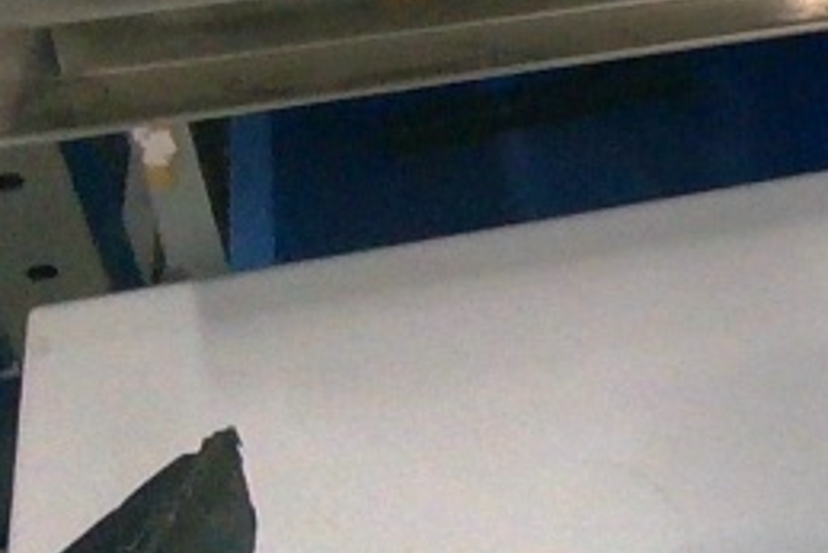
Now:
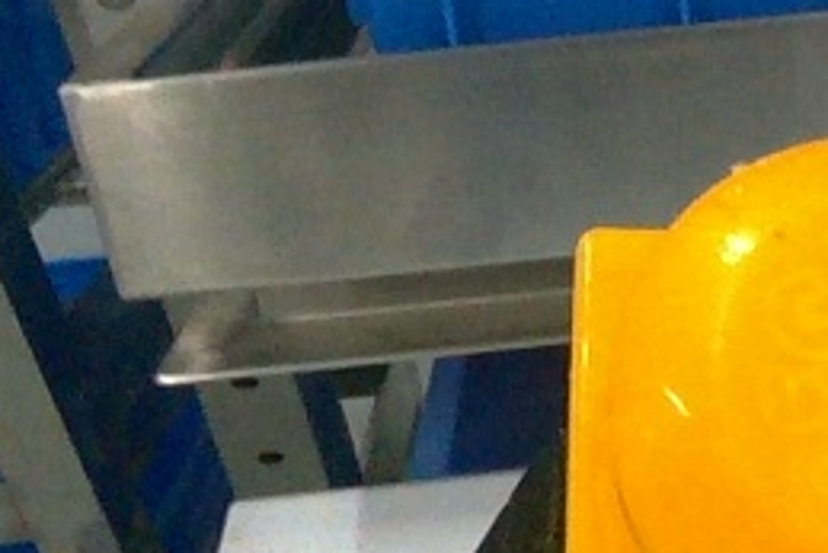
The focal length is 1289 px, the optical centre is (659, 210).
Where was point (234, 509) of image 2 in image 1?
[35, 317]
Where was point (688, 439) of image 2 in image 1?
moved
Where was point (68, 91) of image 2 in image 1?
out of view
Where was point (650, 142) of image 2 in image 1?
out of view
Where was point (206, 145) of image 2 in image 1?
out of view
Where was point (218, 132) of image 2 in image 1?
out of view
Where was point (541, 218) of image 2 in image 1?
out of view
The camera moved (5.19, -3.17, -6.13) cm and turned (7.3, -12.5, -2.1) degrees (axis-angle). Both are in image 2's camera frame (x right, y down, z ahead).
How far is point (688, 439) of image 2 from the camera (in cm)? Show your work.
Match in image 1: it moved, so can't triangulate
Depth ≈ 6.4 cm
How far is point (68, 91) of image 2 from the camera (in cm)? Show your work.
Match in image 1: out of view, so can't triangulate
Depth ≈ 36.3 cm
